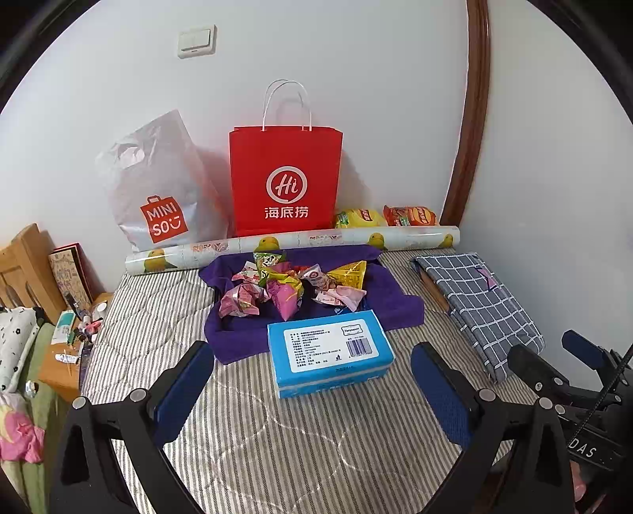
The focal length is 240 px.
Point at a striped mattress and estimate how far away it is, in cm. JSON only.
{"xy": [309, 447], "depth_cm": 24.3}
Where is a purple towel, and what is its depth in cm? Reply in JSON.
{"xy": [396, 301], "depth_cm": 41.4}
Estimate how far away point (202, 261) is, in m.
0.468
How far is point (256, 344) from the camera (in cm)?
33.7
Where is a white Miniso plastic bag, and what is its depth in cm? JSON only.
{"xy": [158, 185], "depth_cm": 37.1}
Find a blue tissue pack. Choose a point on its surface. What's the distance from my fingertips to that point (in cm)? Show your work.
Where the fingertips would meet: pixel (311, 338), depth ≈ 13.1 cm
Blue tissue pack: pixel (330, 362), depth ≈ 28.3 cm
Forward = object depth - fingertip depth = 28.3 - 13.1 = 15.2 cm
Right of the fingertips ≈ 2.3 cm
Down from the fingertips ≈ 7.1 cm
Total distance = sqrt(forward^2 + right^2 + down^2) = sqrt(15.2^2 + 2.3^2 + 7.1^2) = 16.9 cm
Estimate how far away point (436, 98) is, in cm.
50.8
